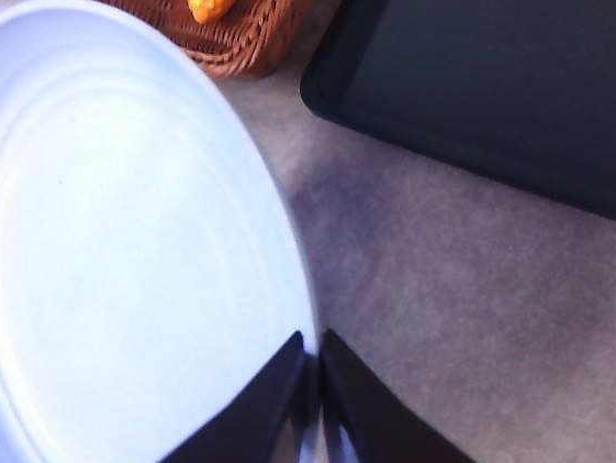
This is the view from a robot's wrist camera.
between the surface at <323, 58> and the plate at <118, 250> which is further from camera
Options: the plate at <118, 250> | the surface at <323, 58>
the surface at <323, 58>
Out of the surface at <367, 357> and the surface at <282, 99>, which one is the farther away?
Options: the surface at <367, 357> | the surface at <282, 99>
the surface at <282, 99>
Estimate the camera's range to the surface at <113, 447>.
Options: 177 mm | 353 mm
177 mm
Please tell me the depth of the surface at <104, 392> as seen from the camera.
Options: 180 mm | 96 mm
180 mm
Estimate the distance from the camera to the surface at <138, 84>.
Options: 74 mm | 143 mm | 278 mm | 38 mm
143 mm
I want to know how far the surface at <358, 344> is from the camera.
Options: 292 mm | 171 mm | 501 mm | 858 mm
292 mm
